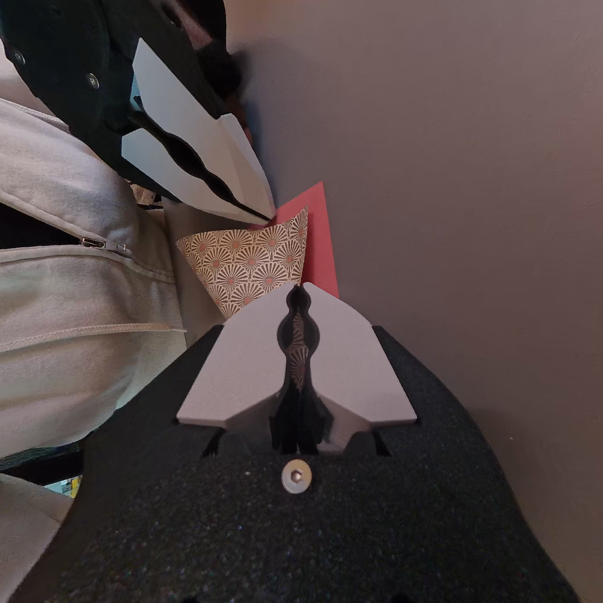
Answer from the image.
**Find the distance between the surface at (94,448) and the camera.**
18.7 centimeters

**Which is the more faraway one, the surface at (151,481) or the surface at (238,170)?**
The surface at (238,170)

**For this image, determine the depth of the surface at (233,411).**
6.6 centimeters

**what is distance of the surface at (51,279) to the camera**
19.0 centimeters

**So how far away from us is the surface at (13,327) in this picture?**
17.6 centimeters

